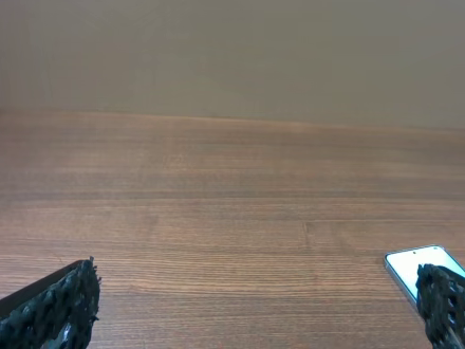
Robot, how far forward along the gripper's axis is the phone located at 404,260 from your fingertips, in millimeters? 186 millimeters
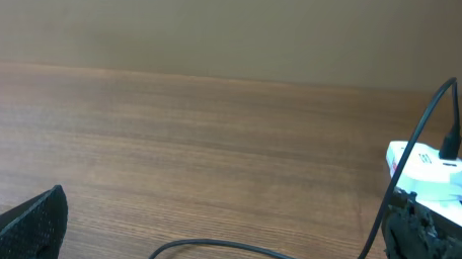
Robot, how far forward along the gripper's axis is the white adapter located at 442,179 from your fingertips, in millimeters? 172 millimeters
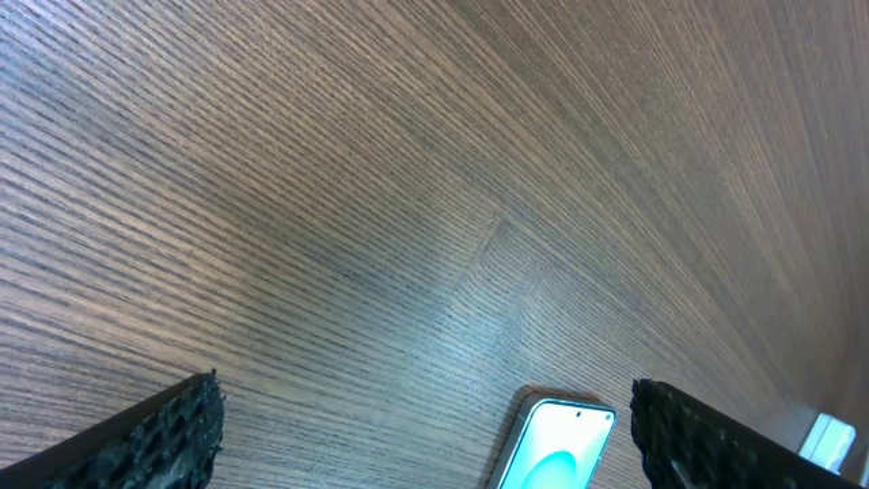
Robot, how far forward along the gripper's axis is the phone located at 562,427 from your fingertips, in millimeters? 84 millimeters
